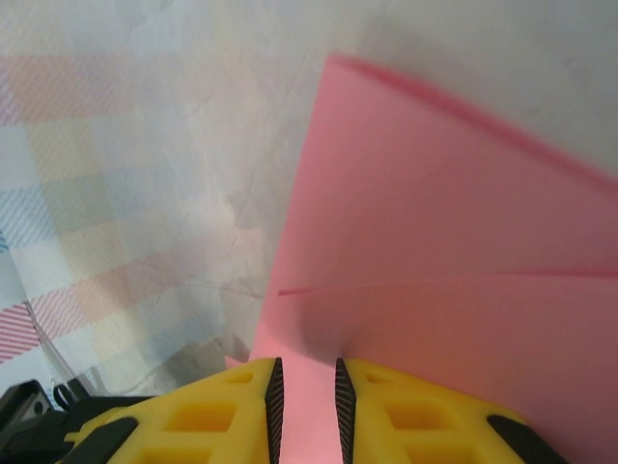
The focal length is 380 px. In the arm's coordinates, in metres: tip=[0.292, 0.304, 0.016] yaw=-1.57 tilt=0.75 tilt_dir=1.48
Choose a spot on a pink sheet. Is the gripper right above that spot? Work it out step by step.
Pink sheet: pixel (417, 188)
Going straight down, the gripper lands at: (326, 363)
Offset right in the picture ≈ 0.020 m
Offset up in the picture ≈ 0.050 m
Picture right, in the arm's axes = (cos(yaw), sin(yaw)) = (cos(-1.57), sin(-1.57)) = (0.001, -1.000)
Picture up, in the arm's axes = (-sin(yaw), cos(yaw)) = (1.000, 0.001)
Move = offset right · picture right + offset up · picture up = 0.020 · (0.001, -1.000) + 0.050 · (1.000, 0.001) = (0.050, -0.020) m
Goal = tip + move = (0.292, 0.304) + (0.050, -0.020) = (0.342, 0.284) m
Length of the move = √(0.050² + (-0.020)²) = 0.054 m
Lined up (within 0.02 m)? 0.054 ≥ 0.02, so no
